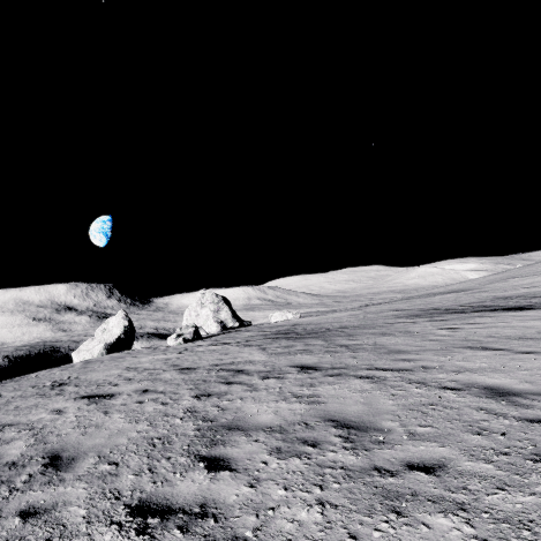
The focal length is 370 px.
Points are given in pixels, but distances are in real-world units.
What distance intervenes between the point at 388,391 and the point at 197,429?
3.31m

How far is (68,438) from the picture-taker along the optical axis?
596cm

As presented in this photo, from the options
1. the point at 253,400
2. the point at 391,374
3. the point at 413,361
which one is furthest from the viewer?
the point at 413,361

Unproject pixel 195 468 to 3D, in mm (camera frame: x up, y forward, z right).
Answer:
(-2390, 4417, -920)

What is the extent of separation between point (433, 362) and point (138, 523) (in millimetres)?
6855

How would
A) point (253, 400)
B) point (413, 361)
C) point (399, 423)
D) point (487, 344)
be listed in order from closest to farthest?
point (399, 423)
point (253, 400)
point (413, 361)
point (487, 344)

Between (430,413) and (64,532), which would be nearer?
(64,532)

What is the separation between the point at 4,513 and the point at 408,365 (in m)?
7.46

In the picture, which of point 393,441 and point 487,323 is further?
point 487,323

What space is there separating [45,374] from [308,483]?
56.7 feet

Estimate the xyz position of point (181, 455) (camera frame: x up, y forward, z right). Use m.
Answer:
(-2.45, 4.85, -1.20)

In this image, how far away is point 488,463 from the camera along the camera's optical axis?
4.04 metres

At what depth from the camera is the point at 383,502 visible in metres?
3.50

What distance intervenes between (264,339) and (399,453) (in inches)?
522

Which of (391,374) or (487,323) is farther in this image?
(487,323)

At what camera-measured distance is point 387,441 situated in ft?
15.5

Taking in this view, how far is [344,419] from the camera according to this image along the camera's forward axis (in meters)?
5.58

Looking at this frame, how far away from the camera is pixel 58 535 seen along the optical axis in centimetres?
331

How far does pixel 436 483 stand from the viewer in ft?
12.2

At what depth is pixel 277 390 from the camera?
24.5ft

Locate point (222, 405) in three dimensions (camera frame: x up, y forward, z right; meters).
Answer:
(-2.54, 6.89, -0.94)

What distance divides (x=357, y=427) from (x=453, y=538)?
224cm

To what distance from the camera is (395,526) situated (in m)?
3.18
